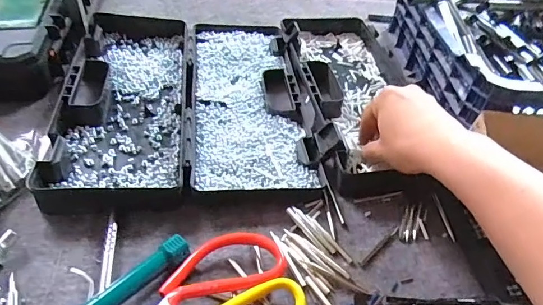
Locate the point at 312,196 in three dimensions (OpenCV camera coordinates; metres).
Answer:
(0.042, 0.045, 0.425)

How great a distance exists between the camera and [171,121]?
0.49 m

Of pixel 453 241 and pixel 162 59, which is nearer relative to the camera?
pixel 453 241

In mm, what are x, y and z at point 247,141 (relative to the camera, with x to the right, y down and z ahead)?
(-27, -12, 469)

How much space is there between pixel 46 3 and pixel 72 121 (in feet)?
0.63

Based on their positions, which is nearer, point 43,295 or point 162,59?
point 43,295

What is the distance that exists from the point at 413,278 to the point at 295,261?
0.350 feet

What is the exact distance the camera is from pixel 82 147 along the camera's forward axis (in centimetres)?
44.2

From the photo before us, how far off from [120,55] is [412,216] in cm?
42.9

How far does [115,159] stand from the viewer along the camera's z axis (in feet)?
1.44

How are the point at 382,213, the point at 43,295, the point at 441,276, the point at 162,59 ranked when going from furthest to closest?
the point at 162,59, the point at 382,213, the point at 441,276, the point at 43,295

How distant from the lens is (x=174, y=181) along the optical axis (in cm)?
42.0

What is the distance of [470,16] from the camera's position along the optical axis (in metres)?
0.52

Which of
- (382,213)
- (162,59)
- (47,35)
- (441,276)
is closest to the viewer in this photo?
(441,276)

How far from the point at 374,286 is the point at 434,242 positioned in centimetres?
8.2

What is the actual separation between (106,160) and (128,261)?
0.12 m

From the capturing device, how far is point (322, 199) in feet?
1.38

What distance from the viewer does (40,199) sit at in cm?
38.0

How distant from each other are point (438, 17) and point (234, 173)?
31.6cm

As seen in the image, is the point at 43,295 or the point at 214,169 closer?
the point at 43,295

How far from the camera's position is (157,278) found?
1.125 feet

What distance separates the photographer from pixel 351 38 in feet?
2.14

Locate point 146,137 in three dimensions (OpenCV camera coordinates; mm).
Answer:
(-142, -17, 470)
